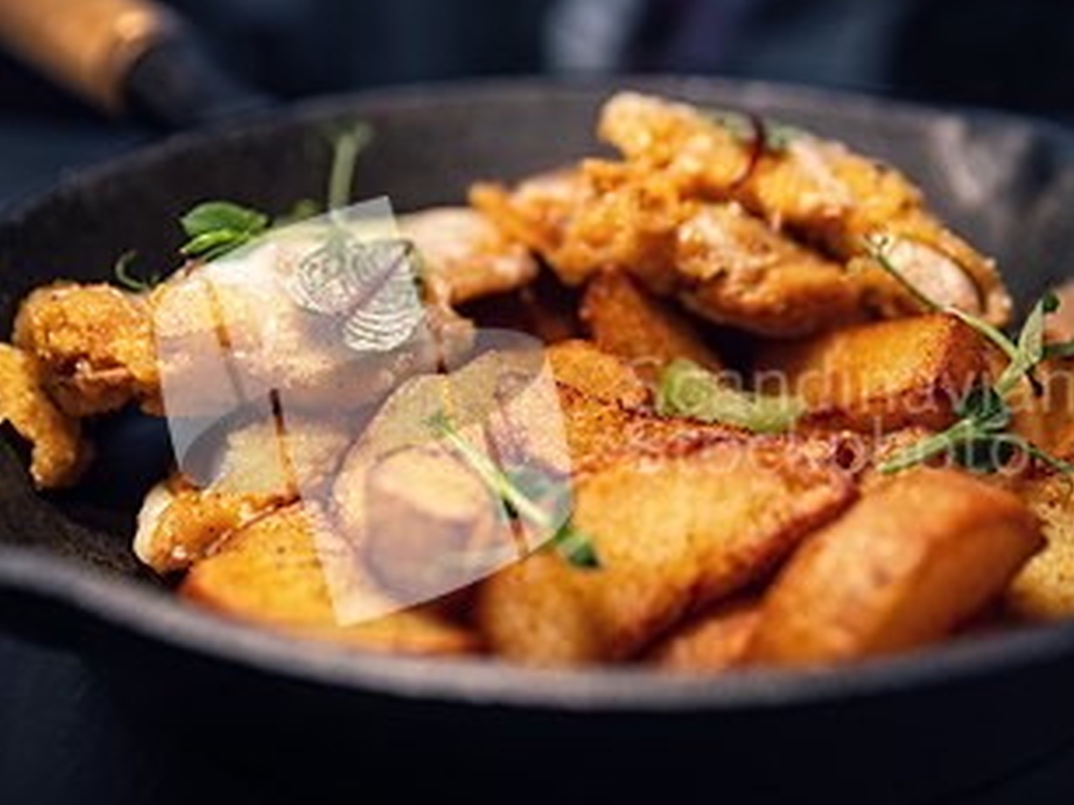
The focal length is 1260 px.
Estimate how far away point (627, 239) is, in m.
0.262
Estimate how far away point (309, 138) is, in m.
0.324
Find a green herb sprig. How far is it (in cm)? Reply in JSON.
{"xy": [991, 400], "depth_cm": 22.6}
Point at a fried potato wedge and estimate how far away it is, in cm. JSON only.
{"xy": [659, 544], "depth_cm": 18.4}
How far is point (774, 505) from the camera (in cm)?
19.0
